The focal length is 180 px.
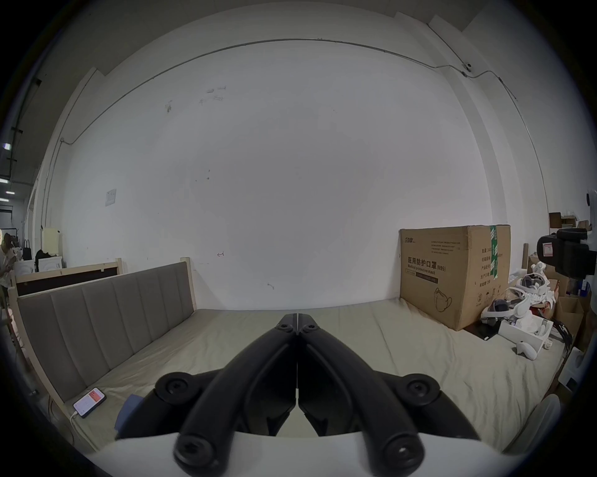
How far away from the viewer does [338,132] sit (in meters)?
1.12

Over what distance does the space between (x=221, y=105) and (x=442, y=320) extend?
2.12m

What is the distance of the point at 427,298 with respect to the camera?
81.9cm

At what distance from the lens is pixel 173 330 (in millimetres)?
752

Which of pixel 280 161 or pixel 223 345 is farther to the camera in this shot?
pixel 280 161

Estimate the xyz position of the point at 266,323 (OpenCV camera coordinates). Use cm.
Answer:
(-18.3, 47.9, 91.6)

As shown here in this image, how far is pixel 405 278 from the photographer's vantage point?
1.08m

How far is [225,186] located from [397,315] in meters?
1.36

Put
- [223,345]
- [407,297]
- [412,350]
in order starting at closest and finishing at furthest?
[412,350], [223,345], [407,297]

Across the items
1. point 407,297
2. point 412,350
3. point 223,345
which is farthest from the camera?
point 407,297

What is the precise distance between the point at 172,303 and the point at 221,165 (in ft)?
3.20

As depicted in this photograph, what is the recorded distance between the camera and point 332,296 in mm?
1140

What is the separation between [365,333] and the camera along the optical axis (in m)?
0.72

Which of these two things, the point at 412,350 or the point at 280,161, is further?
the point at 280,161

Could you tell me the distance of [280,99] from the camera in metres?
1.11

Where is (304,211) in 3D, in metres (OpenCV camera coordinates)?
(0.040, -0.178, 1.132)

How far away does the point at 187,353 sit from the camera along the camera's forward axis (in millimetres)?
560

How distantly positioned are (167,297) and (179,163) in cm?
100.6

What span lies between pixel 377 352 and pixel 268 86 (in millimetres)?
1908

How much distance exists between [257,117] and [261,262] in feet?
3.56

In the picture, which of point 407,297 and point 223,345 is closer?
point 223,345

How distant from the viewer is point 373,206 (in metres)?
1.14

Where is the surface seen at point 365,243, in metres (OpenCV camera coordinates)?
(0.451, 0.030, 1.140)
